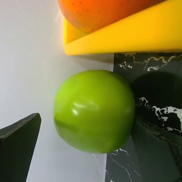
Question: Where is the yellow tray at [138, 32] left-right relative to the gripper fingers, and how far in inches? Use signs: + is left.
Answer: -0.7

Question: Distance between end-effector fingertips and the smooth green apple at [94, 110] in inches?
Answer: 1.4

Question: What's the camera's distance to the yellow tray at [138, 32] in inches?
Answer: 1.9

